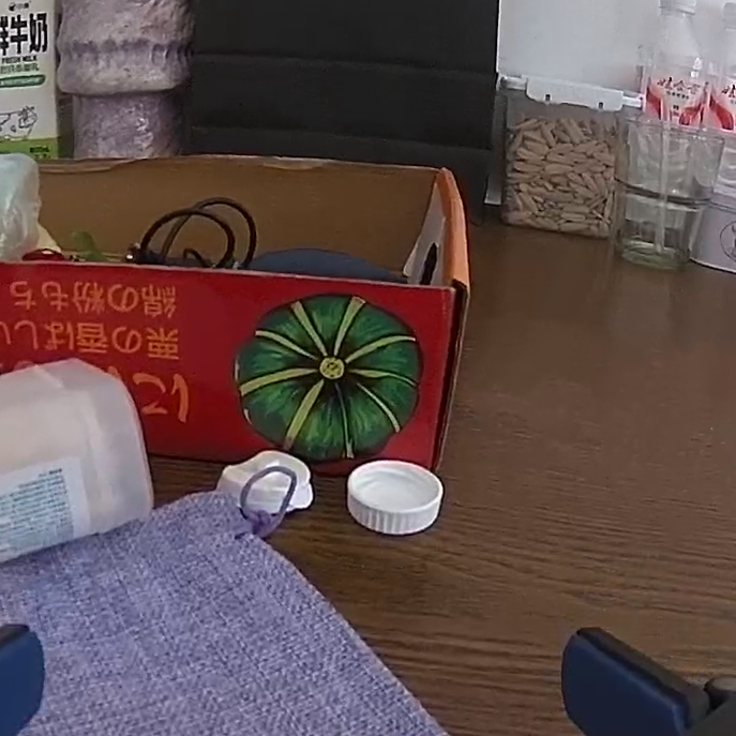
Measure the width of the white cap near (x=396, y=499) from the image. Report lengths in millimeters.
30 millimetres
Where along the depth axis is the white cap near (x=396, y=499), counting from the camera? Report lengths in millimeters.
248 millimetres
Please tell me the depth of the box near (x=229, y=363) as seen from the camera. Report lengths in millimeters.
254 millimetres
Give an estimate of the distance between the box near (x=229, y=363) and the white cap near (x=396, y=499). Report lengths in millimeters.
68 millimetres
